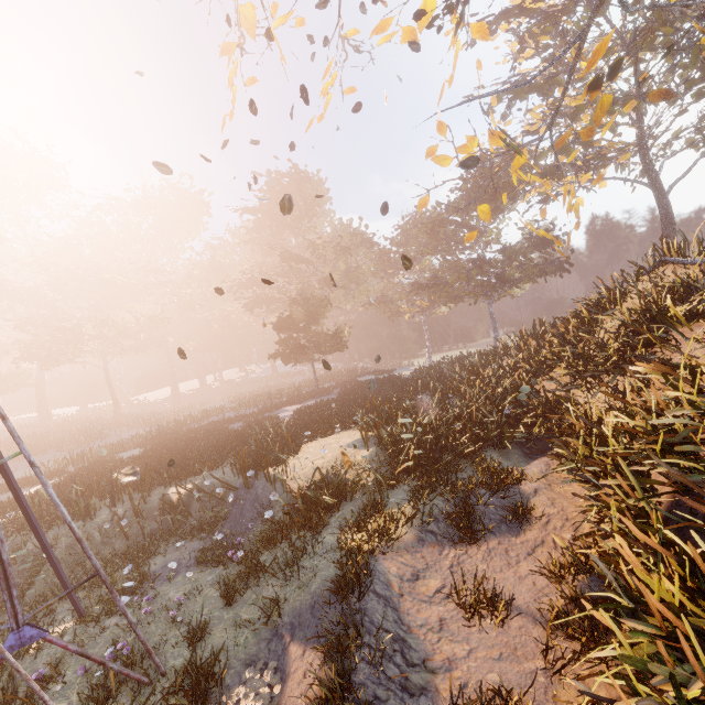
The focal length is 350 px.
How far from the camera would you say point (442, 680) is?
4922 mm

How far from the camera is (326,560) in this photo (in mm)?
7559

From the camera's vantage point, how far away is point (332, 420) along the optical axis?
17.5m

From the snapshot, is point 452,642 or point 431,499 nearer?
point 452,642

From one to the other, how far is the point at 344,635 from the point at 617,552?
4341 millimetres

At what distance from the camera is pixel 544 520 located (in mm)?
7555

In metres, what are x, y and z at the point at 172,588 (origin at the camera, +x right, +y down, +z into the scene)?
(-4.32, 5.67, 8.45)

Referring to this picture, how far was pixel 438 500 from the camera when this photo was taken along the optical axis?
901cm

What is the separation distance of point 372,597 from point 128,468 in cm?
469

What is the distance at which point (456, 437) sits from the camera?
11.7m

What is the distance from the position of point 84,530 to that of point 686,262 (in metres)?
20.4

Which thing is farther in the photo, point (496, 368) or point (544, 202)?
point (544, 202)

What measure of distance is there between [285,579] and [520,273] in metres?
36.0

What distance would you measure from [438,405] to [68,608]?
11962mm

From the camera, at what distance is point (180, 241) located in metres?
57.8

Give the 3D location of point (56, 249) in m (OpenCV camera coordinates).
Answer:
(-41.09, -14.31, 48.97)

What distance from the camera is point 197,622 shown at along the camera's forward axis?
7.03 metres

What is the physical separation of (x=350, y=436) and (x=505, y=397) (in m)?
6.21

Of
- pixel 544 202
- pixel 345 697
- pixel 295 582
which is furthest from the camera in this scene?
pixel 544 202

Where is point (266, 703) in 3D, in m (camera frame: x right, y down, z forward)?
(-1.26, 5.11, 5.14)

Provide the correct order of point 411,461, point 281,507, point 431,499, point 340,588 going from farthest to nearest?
point 411,461, point 281,507, point 431,499, point 340,588

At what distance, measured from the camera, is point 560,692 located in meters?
4.45

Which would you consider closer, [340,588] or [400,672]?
[400,672]
